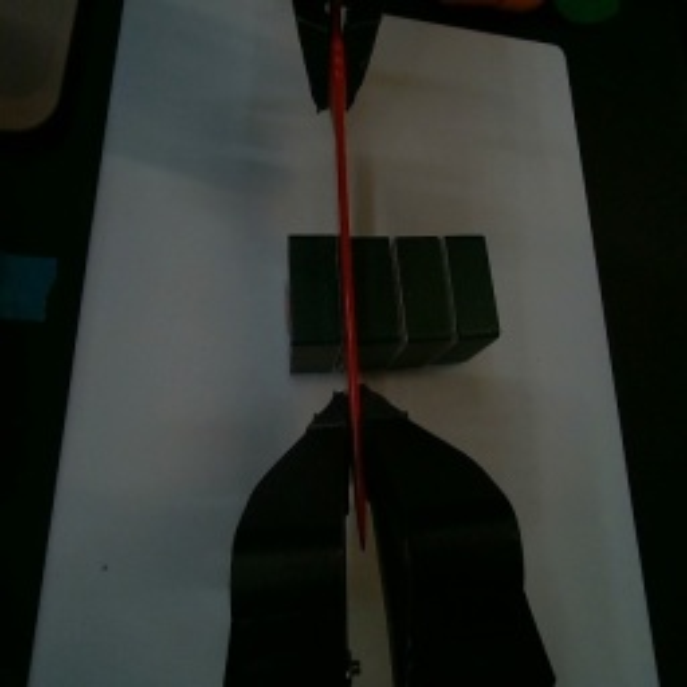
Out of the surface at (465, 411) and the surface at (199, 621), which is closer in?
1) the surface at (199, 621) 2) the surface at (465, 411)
1
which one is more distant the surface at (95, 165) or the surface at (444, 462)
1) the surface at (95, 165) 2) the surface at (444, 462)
1
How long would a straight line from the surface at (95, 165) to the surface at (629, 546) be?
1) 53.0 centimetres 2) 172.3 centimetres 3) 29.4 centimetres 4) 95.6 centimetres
3
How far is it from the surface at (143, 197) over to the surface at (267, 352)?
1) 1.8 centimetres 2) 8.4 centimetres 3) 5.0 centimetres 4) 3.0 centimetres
2
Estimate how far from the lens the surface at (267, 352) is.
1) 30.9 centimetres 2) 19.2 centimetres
2
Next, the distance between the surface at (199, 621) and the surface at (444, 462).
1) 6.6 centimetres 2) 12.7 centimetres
2
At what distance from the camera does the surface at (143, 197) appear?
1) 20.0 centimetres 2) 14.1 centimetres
1
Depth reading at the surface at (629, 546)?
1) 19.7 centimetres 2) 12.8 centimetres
1
